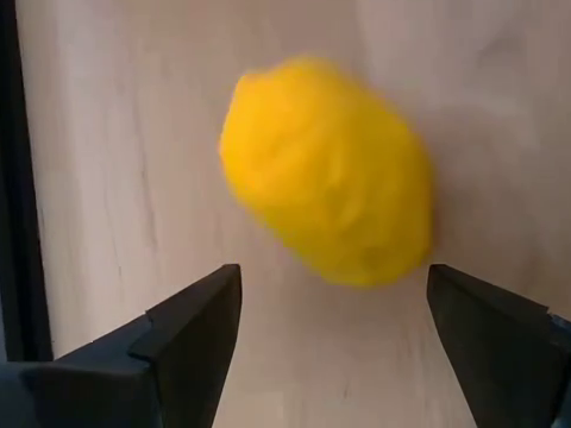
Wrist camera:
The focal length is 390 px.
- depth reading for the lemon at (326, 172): 8.6 cm.
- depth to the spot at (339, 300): 12.8 cm.
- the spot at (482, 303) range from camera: 7.9 cm.
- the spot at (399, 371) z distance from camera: 12.1 cm.
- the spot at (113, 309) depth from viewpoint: 16.2 cm.
